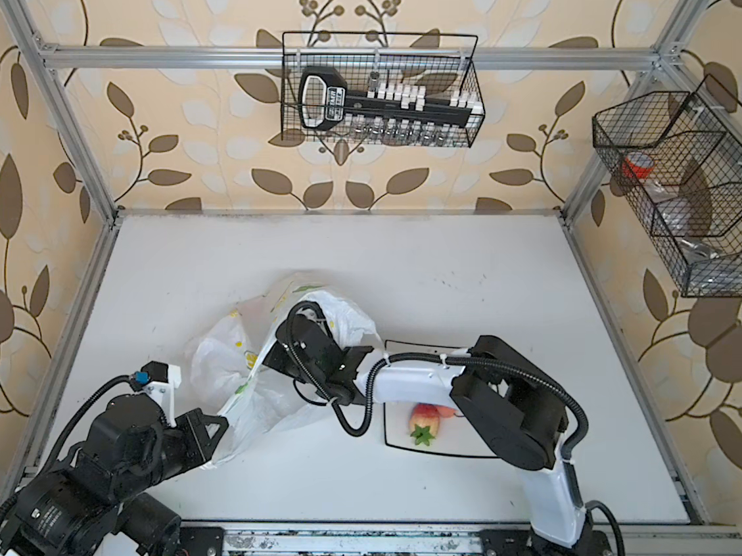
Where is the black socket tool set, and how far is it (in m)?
(325, 103), 0.863 m
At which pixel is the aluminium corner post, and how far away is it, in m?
(589, 183), 1.172 m
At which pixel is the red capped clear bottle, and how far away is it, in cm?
(640, 164), 89.2 cm
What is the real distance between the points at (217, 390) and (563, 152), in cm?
92.5
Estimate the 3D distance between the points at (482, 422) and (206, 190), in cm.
90.3
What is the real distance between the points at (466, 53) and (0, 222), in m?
0.91
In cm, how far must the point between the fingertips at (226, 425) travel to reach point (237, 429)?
4.8
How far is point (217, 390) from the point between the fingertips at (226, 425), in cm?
10.1
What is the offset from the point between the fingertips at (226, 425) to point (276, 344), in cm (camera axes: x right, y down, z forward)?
6.9, -10.9, 4.6
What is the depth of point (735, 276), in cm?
65.6
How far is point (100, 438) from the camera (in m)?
0.50
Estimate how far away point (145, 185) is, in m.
1.21
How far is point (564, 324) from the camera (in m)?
1.03
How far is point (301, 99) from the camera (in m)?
0.86
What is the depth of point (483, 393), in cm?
51.4
